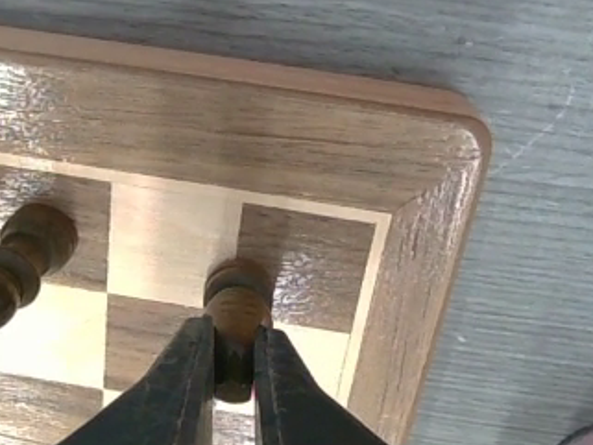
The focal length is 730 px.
Camera-to-board seen at (115, 113) range in meters? No need to be exact. Answer in JSON.
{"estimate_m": 0.16}
What's the depth to point (523, 276) in meters? No need to be exact. Answer in JSON.
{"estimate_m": 0.20}
Does the gap between the lens and point (115, 168) exceed 0.09 m? Answer in JSON.
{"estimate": true}
Using depth, how far is the board seen at (115, 113) from point (411, 211) in meters? No need to be exact. Answer in JSON.
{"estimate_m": 0.07}
Which is nearer to the camera, would you say: point (411, 211) or point (228, 421)? Answer in JSON.
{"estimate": "point (411, 211)"}
